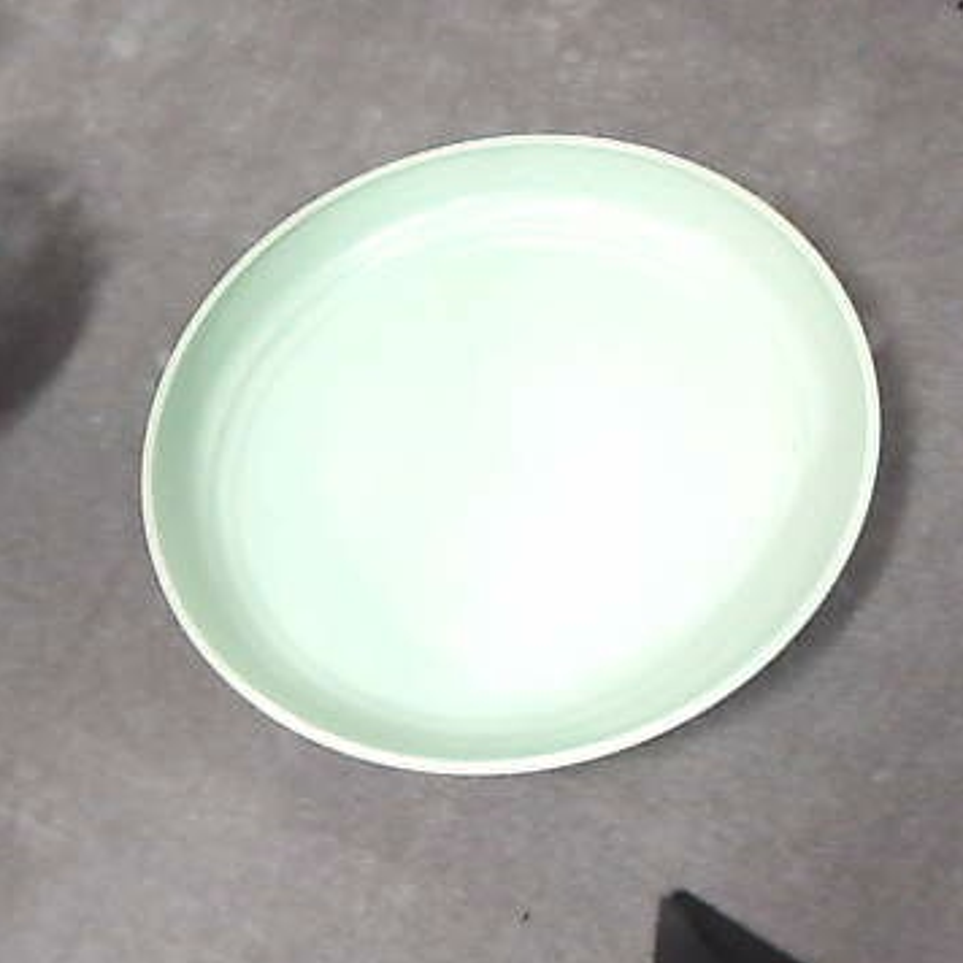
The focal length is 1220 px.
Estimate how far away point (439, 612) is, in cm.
34.0
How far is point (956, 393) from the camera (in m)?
0.335
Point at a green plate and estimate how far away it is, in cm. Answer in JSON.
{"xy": [515, 447], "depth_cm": 35.4}
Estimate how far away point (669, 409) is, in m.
0.346
